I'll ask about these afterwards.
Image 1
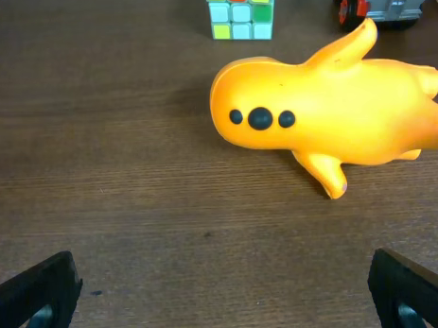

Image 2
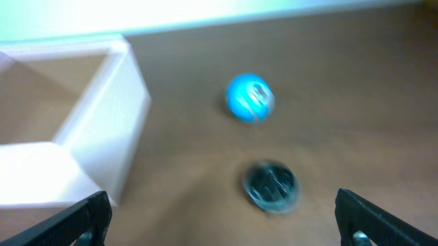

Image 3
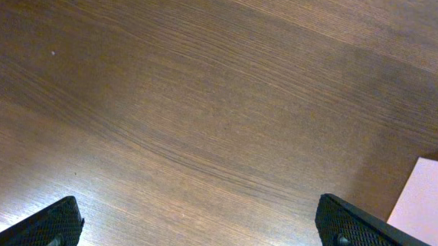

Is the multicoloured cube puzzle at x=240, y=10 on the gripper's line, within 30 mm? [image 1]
No.
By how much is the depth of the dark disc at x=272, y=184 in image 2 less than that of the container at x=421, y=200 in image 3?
126 mm.
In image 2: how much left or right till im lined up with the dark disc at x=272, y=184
54 mm to the right.
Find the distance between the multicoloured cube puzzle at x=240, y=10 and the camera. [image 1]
273 mm.
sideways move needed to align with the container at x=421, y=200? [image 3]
308 mm to the right.
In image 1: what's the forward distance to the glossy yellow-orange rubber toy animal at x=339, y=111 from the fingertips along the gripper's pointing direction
97 mm.
